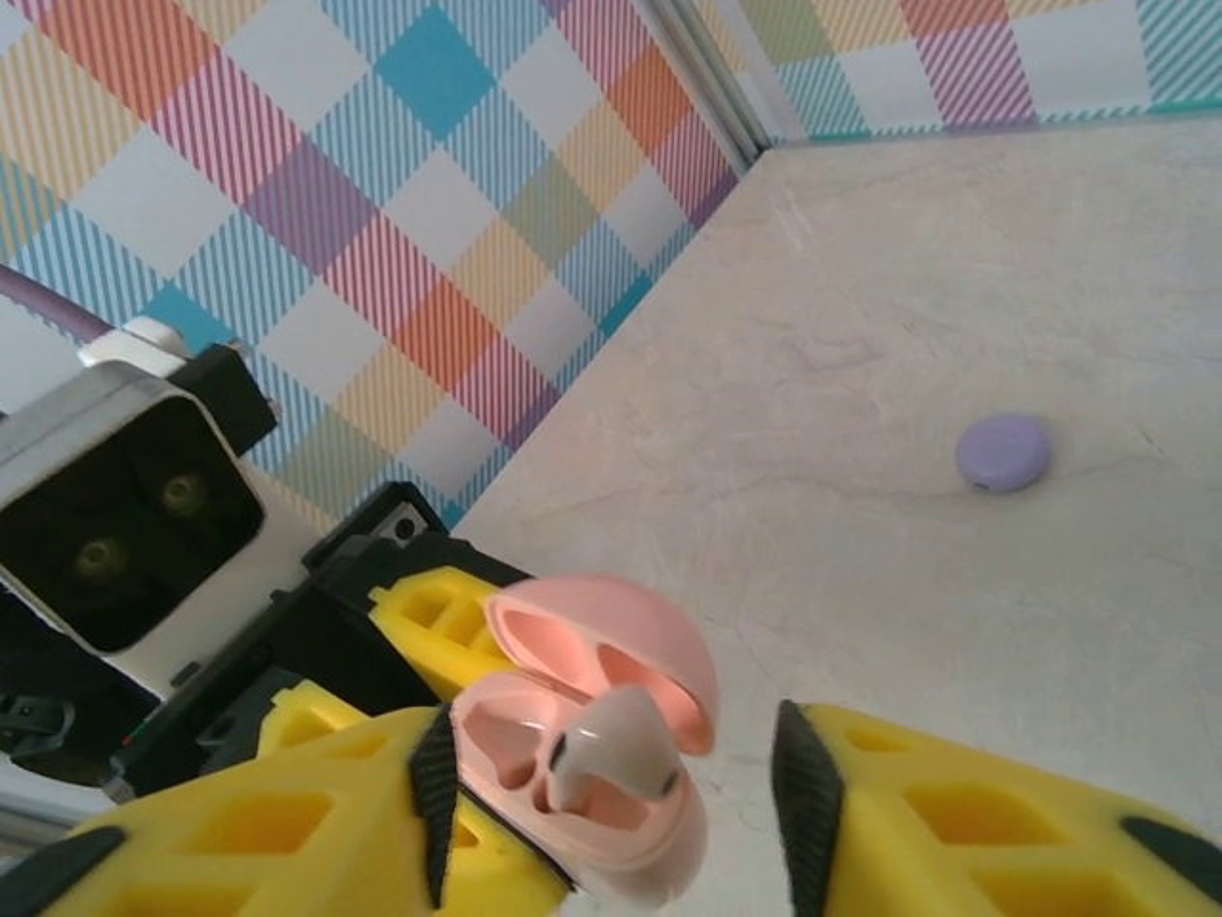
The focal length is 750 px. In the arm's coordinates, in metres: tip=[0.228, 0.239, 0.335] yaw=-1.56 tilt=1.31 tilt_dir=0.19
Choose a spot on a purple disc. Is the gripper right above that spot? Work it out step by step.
Purple disc: at (1003, 453)
Going straight down, the gripper lands at: (648, 767)
Offset right in the picture ≈ 0.072 m
Offset up in the picture ≈ 0.271 m
Picture right, in the arm's axes = (cos(yaw), sin(yaw)) = (cos(-1.56), sin(-1.56)) = (0.011, -1.000)
Picture up, in the arm's axes = (-sin(yaw), cos(yaw)) = (1.000, 0.011)
Move = offset right · picture right + offset up · picture up = 0.072 · (0.011, -1.000) + 0.271 · (1.000, 0.011) = (0.272, -0.069) m
Goal = tip + move = (0.228, 0.239) + (0.272, -0.069) = (0.500, 0.170) m
Distance to move = √(0.272² + (-0.069)²) = 0.281 m
Lined up (within 0.02 m)? 0.281 ≥ 0.02, so no
